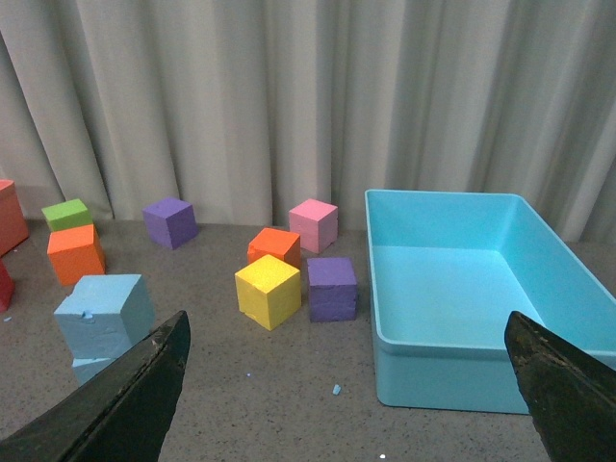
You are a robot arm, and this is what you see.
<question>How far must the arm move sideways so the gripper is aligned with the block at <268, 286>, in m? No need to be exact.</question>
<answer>left: 0.06 meters</answer>
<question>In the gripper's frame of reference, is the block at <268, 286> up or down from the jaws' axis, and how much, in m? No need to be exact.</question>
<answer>down: 0.21 meters</answer>
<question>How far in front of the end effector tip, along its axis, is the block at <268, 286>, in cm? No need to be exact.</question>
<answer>29 centimeters</answer>
